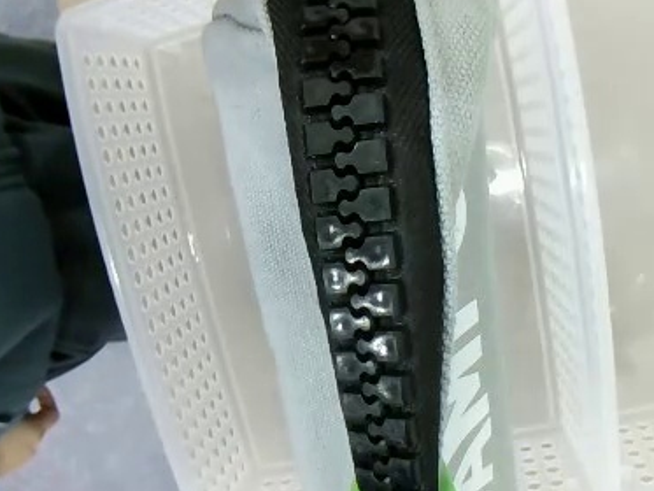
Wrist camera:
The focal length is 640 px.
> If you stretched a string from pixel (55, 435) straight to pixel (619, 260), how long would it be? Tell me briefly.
It's about 152.4 centimeters.
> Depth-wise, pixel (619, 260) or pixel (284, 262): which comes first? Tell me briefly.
Pixel (284, 262) is closest.
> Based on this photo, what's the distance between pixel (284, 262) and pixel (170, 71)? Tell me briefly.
~23.7 centimeters
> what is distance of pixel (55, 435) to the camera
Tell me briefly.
Approximately 148.5 centimeters.
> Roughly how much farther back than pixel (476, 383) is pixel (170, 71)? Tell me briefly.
About 19.7 centimeters further away.
